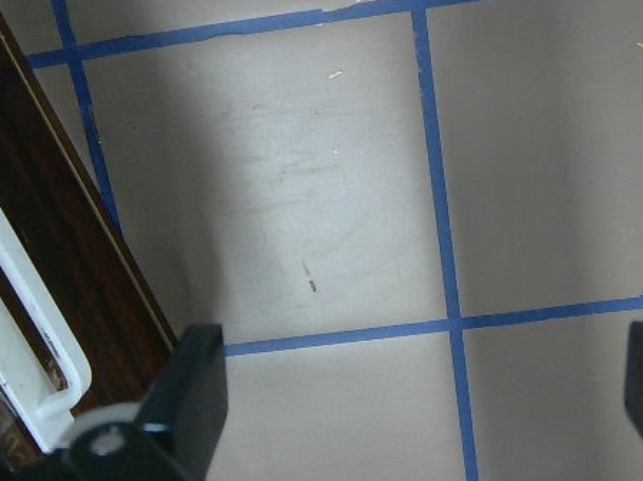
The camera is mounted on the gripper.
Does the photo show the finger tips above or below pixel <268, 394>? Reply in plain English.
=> In the photo, the finger tips are above pixel <268, 394>.
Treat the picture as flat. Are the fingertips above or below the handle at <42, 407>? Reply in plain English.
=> In the picture, the fingertips are above the handle at <42, 407>.
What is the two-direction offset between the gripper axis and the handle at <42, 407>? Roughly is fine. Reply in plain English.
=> That's 182 mm to the left and 111 mm down.
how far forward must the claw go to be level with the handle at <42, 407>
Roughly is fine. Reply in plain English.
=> 150 mm in the pointing direction.
